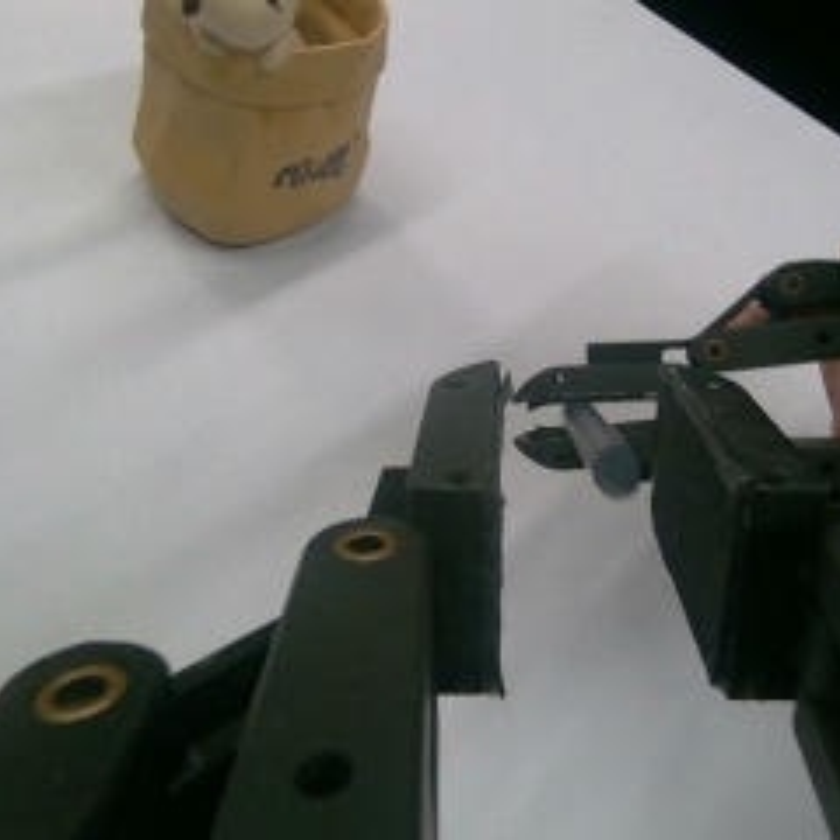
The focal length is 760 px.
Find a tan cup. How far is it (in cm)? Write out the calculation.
Pixel: (260, 134)
Edges: (134, 124), (369, 124)
Size in pixels = 369 - 134 = 235 px
Real size: about 8.0 cm
Depth = focal length * real size / size in pixels = 760 * 8.0 / 235 = 25.9 cm
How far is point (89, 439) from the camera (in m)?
0.223
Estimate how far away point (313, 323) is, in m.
0.273
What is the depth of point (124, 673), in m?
0.061
